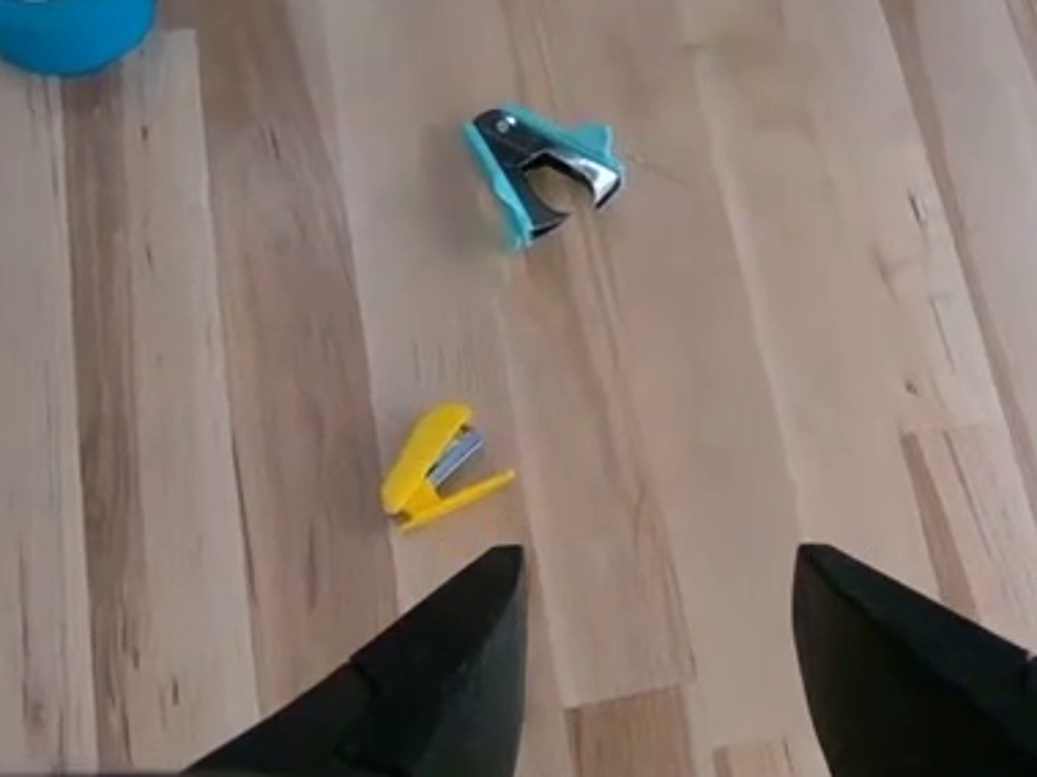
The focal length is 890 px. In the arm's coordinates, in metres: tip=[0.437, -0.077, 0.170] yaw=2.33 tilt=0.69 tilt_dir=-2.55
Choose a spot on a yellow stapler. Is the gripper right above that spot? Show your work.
Yellow stapler: at (447, 441)
Where the gripper would land: (549, 665)
Error right in the picture ~ -0.035 m
Error up in the picture ~ 0.065 m
Picture right, in the arm's axes = (cos(yaw), sin(yaw)) = (cos(2.33), sin(2.33)) = (-0.688, 0.725)
Picture up, in the arm's axes = (-sin(yaw), cos(yaw)) = (-0.725, -0.688)
Move = error right * picture right + error up * picture up = -0.035 * (-0.688, 0.725) + 0.065 * (-0.725, -0.688) = (-0.023, -0.070) m
Goal = tip + move = (0.437, -0.077) + (-0.023, -0.070) = (0.414, -0.147) m
Distance to move = sqrt((-0.023)**2 + (-0.070)**2) = 0.074 m
Lined up (within 0.02 m)? 0.074 >= 0.02, so no
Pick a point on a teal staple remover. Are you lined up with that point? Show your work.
Teal staple remover: at (521, 143)
Where the gripper would land: (549, 665)
Error right in the picture ~ -0.015 m
Error up in the picture ~ 0.171 m
Picture right, in the arm's axes = (cos(yaw), sin(yaw)) = (cos(2.33), sin(2.33)) = (-0.688, 0.725)
Picture up, in the arm's axes = (-sin(yaw), cos(yaw)) = (-0.725, -0.688)
Move = error right * picture right + error up * picture up = -0.015 * (-0.688, 0.725) + 0.171 * (-0.725, -0.688) = (-0.114, -0.129) m
Goal = tip + move = (0.437, -0.077) + (-0.114, -0.129) = (0.323, -0.206) m
Distance to move = sqrt((-0.114)**2 + (-0.129)**2) = 0.172 m
Lined up (within 0.02 m)? 0.172 >= 0.02, so no
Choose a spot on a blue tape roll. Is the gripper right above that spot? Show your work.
Blue tape roll: at (64, 31)
Where the gripper would land: (549, 665)
Error right in the picture ~ -0.164 m
Error up in the picture ~ 0.194 m
Picture right, in the arm's axes = (cos(yaw), sin(yaw)) = (cos(2.33), sin(2.33)) = (-0.688, 0.725)
Picture up, in the arm's axes = (-sin(yaw), cos(yaw)) = (-0.725, -0.688)
Move = error right * picture right + error up * picture up = -0.164 * (-0.688, 0.725) + 0.194 * (-0.725, -0.688) = (-0.028, -0.252) m
Goal = tip + move = (0.437, -0.077) + (-0.028, -0.252) = (0.409, -0.329) m
Distance to move = sqrt((-0.028)**2 + (-0.252)**2) = 0.254 m
Lined up (within 0.02 m)? 0.254 >= 0.02, so no
